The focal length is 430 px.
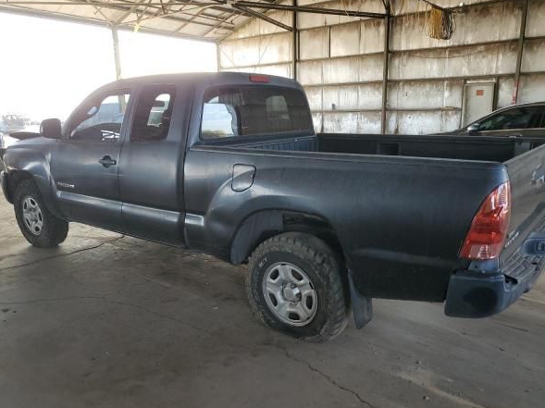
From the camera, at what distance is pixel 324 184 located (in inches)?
97.8

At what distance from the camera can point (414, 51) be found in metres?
14.0

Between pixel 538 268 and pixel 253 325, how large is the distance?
193cm

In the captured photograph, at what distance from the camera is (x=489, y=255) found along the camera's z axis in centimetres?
212

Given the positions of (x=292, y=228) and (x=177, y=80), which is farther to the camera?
(x=177, y=80)

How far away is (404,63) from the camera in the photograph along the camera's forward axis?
560 inches

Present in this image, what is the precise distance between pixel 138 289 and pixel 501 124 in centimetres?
737

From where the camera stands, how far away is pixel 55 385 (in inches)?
98.0

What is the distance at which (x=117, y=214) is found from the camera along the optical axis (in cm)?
374

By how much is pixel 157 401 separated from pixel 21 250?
340 cm

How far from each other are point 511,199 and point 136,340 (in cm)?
246

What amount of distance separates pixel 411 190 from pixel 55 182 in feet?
11.5

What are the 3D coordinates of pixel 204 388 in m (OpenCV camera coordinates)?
(-0.38, 1.04, 2.44)

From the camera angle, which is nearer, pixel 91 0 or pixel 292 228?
pixel 292 228

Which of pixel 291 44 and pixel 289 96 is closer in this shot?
pixel 289 96

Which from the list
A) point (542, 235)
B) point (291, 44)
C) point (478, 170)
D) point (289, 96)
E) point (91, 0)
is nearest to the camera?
point (478, 170)

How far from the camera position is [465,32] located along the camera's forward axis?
42.3ft

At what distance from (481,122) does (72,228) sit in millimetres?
7404

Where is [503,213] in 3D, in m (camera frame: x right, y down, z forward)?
(1.11, 0.04, 2.07)

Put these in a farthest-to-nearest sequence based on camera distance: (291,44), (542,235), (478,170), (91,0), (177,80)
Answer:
1. (291,44)
2. (91,0)
3. (177,80)
4. (542,235)
5. (478,170)

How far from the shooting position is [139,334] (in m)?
3.04

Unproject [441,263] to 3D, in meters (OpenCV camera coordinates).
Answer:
(0.87, 0.31, 2.21)

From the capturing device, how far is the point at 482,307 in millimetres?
2169
